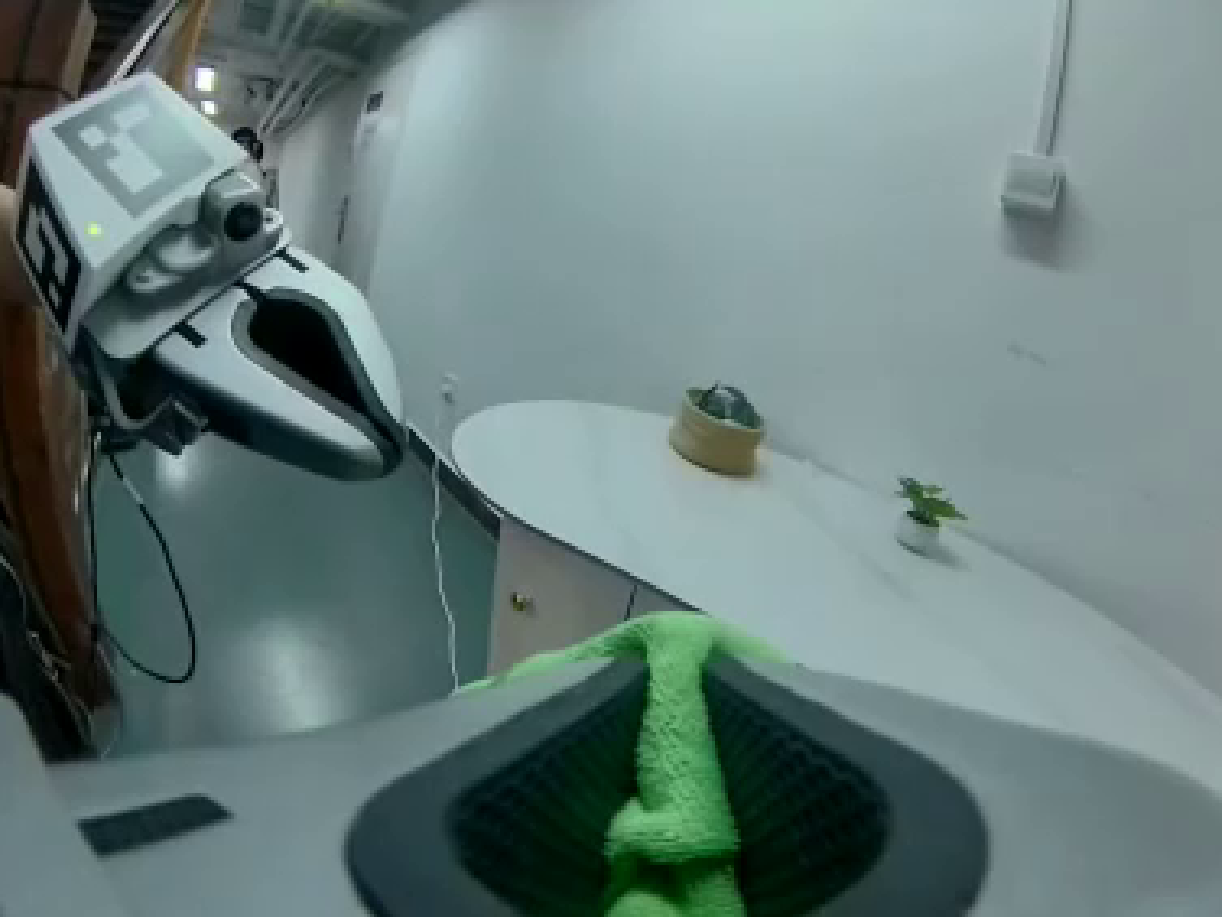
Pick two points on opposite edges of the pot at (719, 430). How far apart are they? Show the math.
True size ≈ 13.3 cm
Opposite edges: (679, 412), (758, 444)
Size in the image = √((758 - 679)² + (444 - 412)²) = 85 px
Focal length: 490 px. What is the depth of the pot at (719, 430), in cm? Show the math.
Depth = focal length · true size / size in the image = 490 · 13.3 / 85 = 76.7 cm
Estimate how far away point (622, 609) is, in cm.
57.0
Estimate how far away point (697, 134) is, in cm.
108.1
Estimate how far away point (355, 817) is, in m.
0.039
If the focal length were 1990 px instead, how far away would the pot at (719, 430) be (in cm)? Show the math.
Depth = focal length · true size / size in the image = 1990 · 13.3 / 85 = 311.4 cm
